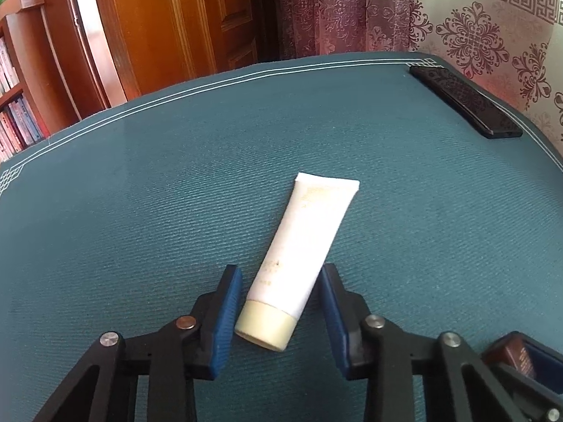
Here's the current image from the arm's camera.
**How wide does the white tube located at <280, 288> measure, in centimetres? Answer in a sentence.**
Width-wise, the white tube located at <280, 288> comes in at 2.6 centimetres.

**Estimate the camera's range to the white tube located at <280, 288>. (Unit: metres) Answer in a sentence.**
The white tube located at <280, 288> has a depth from the camera of 0.106 metres.

